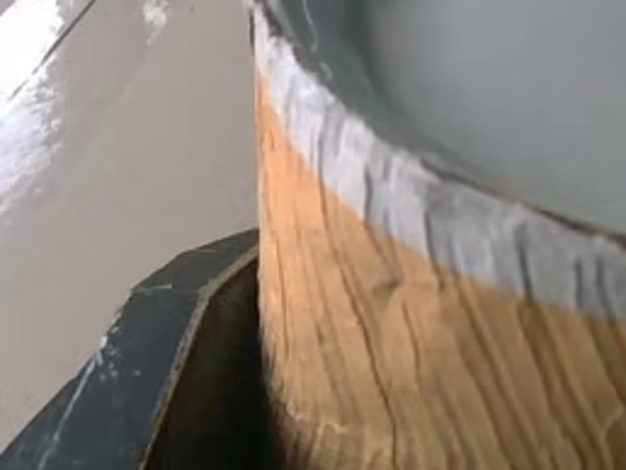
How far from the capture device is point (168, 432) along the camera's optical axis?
6.6cm

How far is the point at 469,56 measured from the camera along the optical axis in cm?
7.0

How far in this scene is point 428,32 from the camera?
71 millimetres

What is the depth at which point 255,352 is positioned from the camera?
80 mm

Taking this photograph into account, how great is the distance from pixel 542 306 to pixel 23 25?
0.323 metres

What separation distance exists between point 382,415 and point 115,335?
0.022m

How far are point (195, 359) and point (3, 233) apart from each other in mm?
209

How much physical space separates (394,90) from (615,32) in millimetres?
22

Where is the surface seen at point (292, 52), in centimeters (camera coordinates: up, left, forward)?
(1.2, 0.1, 6.2)

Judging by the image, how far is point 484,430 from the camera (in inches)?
2.38

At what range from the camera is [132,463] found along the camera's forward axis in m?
0.062

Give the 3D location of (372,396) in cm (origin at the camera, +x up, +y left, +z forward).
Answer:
(-1.1, -0.4, 6.4)

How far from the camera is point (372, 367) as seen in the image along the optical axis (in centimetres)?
6.2

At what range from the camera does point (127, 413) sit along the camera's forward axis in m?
0.066

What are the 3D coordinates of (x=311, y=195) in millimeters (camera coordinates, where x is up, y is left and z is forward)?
(3, 0, 62)

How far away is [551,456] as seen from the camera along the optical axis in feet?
0.197
